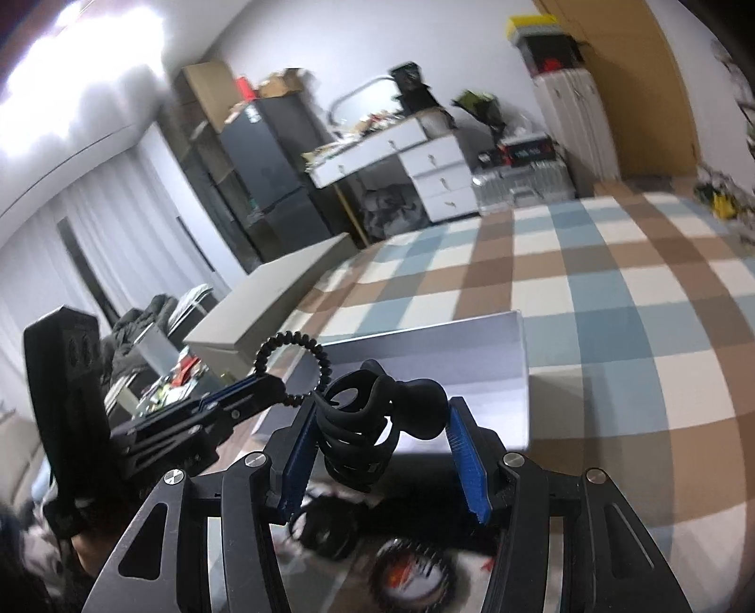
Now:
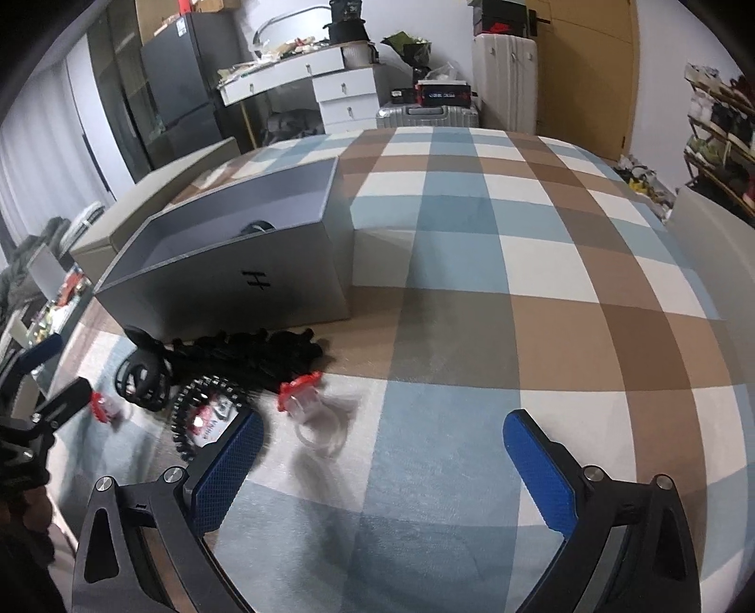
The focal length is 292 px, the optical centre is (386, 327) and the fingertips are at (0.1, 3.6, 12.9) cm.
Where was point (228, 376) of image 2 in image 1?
[426, 538]
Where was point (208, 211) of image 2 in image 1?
[370, 352]
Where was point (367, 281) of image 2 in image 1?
[547, 434]
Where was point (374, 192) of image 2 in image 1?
[526, 312]
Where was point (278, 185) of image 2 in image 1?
[451, 336]
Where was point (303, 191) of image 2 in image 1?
[481, 344]
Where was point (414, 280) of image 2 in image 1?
[591, 430]
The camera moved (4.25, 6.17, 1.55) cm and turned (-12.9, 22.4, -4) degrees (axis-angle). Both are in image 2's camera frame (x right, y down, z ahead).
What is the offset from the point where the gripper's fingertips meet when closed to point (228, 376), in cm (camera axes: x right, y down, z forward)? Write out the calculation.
Same point in image 1: (426, 538)
Lens distortion: too large to triangulate
Depth ≈ 13.5 cm
Right of the camera ≈ -8.2 cm
Down from the camera ≈ 2.5 cm
Offset = (right, down, depth) - fingertips = (-8.2, 2.5, 13.5) - (0.1, 3.6, 12.9) = (-8.3, -1.1, 0.6) cm
Between the fingers? no
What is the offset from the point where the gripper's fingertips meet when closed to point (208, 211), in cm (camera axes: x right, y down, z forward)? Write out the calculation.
Same point in image 1: (370, 352)
Lens distortion: too large to triangulate
Depth ≈ 19.5 cm
Right of the camera ≈ -14.7 cm
Down from the camera ≈ -9.7 cm
Offset = (right, down, depth) - fingertips = (-14.7, -9.7, 19.5) - (0.1, 3.6, 12.9) = (-14.8, -13.3, 6.6) cm
Between the fingers? no
